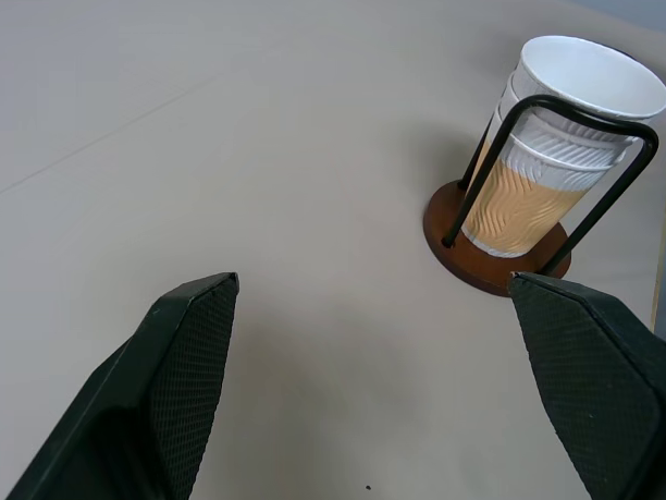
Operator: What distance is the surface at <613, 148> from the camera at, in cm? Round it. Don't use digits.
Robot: twenty centimetres
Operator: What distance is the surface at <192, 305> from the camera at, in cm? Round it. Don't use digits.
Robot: eight centimetres
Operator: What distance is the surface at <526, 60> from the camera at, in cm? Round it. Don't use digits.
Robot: twenty-one centimetres
